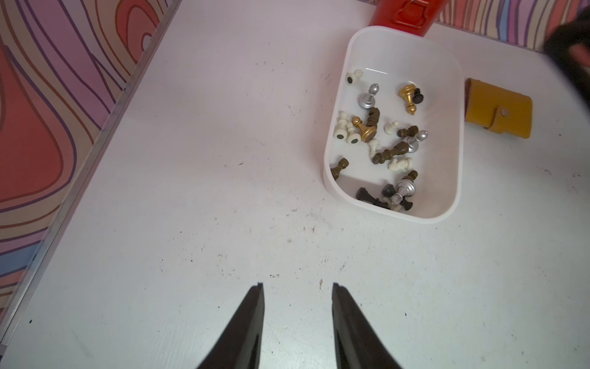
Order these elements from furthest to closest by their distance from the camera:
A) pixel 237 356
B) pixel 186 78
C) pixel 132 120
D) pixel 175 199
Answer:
pixel 186 78 → pixel 132 120 → pixel 175 199 → pixel 237 356

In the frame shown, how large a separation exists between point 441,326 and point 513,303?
110 millimetres

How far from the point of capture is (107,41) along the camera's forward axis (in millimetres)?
306

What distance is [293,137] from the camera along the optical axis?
309 millimetres

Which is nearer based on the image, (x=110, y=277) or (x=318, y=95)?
(x=110, y=277)

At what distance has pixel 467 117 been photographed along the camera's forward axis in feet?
1.092

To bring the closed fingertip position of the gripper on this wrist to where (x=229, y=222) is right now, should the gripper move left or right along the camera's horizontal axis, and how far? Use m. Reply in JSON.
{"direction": "left", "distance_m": 0.088}

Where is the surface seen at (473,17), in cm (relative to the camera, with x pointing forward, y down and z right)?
(39.6, -29.4, 34.3)

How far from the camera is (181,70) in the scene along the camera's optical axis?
325 millimetres

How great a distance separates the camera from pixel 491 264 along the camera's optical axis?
28.4cm

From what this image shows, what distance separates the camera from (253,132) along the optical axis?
307 millimetres

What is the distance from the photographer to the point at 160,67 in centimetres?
32.4

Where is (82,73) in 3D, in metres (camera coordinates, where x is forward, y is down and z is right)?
(0.283, -0.139, -0.295)

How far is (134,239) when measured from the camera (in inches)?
10.21

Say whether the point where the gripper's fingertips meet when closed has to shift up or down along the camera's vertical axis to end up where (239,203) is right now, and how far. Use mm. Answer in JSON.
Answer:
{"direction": "up", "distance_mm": 22}

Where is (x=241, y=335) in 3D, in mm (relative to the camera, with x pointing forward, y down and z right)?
(65, 46, -17)

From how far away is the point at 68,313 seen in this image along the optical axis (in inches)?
9.25

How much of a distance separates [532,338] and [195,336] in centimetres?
42.2

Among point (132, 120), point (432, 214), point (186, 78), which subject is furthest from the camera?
point (186, 78)

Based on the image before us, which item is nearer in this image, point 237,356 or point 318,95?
point 237,356

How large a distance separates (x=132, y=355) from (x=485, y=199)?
498 mm

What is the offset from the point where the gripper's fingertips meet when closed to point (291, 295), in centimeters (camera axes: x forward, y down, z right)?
(16.1, 8.3, -0.5)

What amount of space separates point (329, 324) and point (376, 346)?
0.734 ft

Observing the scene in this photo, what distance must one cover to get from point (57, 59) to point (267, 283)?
1.211ft

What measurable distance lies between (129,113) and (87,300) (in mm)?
232

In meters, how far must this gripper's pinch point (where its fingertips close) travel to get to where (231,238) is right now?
0.193
